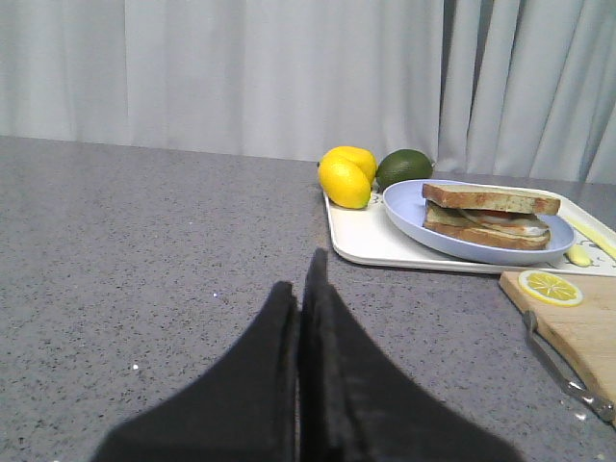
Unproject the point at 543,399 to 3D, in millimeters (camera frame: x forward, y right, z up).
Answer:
(343, 169, -137)

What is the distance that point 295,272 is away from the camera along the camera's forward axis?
1.542ft

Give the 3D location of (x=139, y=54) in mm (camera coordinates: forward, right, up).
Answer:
(722, -258, 236)

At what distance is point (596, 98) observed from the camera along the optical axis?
32.13 inches

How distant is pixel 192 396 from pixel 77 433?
267 mm

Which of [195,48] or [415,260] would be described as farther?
[195,48]

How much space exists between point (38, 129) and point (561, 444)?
2.639 feet

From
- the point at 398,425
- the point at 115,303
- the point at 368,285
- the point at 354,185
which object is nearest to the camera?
the point at 398,425

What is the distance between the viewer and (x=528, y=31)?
29.66 inches

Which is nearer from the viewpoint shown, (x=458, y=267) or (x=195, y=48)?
(x=458, y=267)

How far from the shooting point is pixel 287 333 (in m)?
0.10

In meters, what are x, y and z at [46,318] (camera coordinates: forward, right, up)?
(0.372, -0.205, -0.085)

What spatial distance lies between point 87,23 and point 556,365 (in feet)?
2.40

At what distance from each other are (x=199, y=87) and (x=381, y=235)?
0.39m

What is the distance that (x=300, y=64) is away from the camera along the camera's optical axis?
29.82 inches

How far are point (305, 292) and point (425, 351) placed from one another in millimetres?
287

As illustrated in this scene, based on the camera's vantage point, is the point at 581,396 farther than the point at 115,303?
No

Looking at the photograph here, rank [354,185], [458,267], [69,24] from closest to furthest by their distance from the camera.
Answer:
[458,267]
[354,185]
[69,24]

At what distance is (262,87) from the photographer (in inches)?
30.19

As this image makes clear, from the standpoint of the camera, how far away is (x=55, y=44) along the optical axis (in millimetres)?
713

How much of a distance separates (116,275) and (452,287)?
32.4cm

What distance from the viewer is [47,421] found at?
28.5 cm

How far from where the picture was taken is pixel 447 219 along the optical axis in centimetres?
55.4
